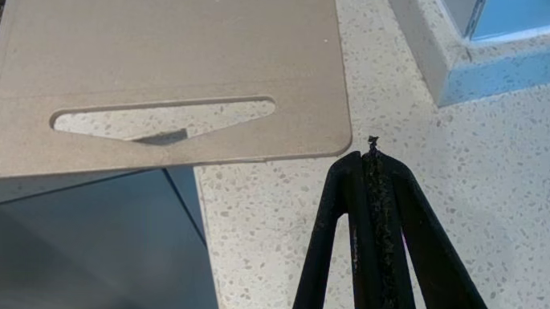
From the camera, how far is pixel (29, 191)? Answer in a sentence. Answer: In this image, the depth of pixel (29, 191) is roughly 36.2 cm.
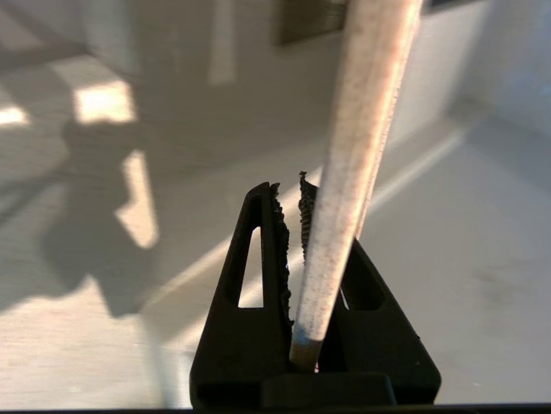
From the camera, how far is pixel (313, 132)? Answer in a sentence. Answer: In this image, the depth of pixel (313, 132) is roughly 30.8 cm.
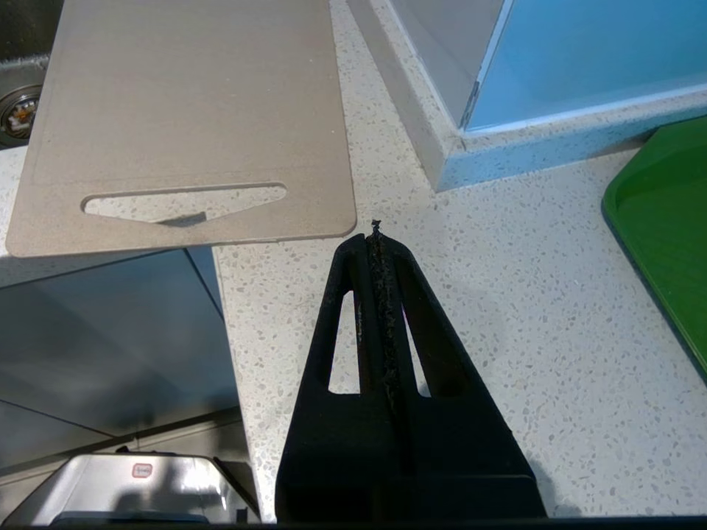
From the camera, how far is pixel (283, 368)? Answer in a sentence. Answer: In this image, the depth of pixel (283, 368) is roughly 29.0 cm.
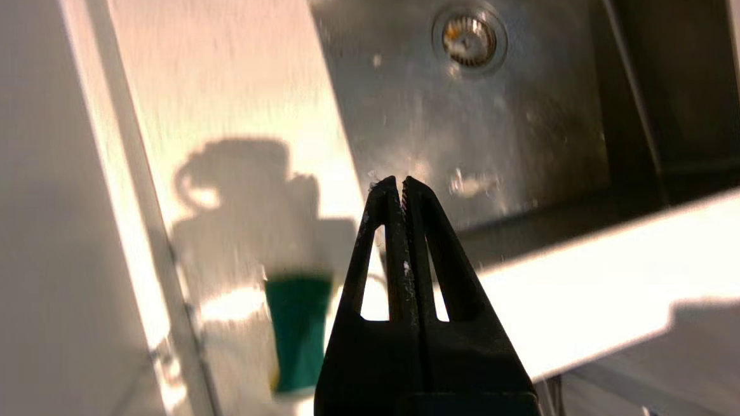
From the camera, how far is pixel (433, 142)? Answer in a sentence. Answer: In this image, the depth of pixel (433, 142) is roughly 58.2 cm.
